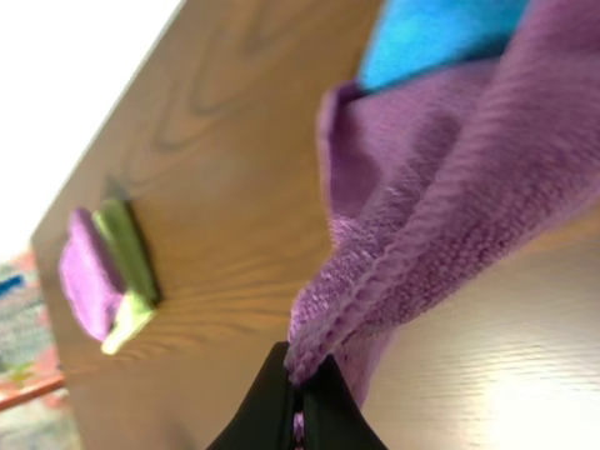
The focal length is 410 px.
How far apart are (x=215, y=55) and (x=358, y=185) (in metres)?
0.211

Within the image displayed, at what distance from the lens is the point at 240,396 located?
1.467 feet

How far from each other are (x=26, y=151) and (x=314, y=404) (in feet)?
2.531

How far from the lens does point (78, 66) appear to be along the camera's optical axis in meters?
0.508

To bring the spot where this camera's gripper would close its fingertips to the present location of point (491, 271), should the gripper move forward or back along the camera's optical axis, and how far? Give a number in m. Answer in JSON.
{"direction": "forward", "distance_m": 0.149}

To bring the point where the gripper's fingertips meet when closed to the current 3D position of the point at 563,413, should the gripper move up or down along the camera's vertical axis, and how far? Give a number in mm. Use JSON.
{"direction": "down", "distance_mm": 72}

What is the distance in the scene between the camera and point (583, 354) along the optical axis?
0.218 metres

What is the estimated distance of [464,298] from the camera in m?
0.258

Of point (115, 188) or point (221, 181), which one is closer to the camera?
point (221, 181)

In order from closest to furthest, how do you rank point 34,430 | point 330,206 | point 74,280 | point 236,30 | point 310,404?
point 310,404
point 330,206
point 236,30
point 74,280
point 34,430

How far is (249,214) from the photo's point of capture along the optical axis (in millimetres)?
391

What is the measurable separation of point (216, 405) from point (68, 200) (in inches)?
19.70

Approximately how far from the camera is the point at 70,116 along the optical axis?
0.603 meters

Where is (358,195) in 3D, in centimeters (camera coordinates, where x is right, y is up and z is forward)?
(4.1, 2.1, 28.8)

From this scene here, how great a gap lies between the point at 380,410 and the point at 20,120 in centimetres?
62.1

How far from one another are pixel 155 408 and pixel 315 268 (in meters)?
0.426

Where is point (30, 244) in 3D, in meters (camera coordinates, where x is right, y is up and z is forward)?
(-0.661, -0.048, 0.983)

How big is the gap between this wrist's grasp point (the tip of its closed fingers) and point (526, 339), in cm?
19.6

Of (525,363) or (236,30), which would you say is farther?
(236,30)

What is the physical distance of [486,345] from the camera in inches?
9.94

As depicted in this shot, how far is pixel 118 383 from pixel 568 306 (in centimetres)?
70.6

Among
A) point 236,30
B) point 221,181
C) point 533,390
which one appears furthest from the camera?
point 221,181

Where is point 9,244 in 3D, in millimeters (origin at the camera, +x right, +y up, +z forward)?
(-757, -50, 1040)

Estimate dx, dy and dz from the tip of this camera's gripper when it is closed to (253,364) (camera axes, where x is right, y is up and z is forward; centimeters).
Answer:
(-4.8, -11.1, 32.7)

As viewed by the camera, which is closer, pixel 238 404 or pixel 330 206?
pixel 330 206

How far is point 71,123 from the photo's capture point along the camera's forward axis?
0.617m

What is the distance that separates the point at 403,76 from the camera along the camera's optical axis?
25.5 cm
